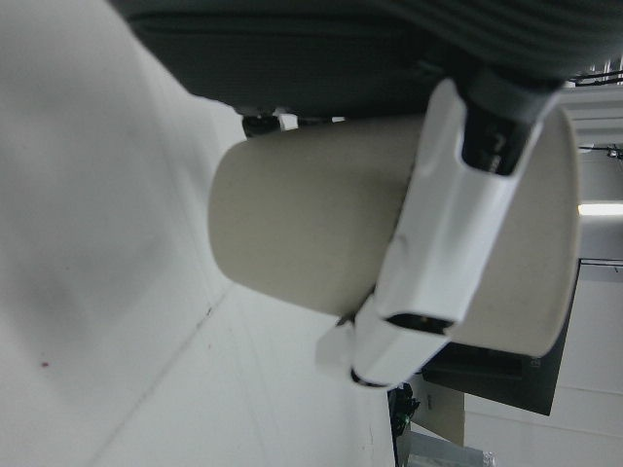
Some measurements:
Q1. please estimate depth for the surface at 50,216
A1. around 20.3 cm

Q2. The surface at 147,135 is how far from the surface at 388,211?
A2. around 19.6 cm

Q3. Determine whether the surface at 235,209 is located at a distance greater than 29 cm from the camera.
A3. no

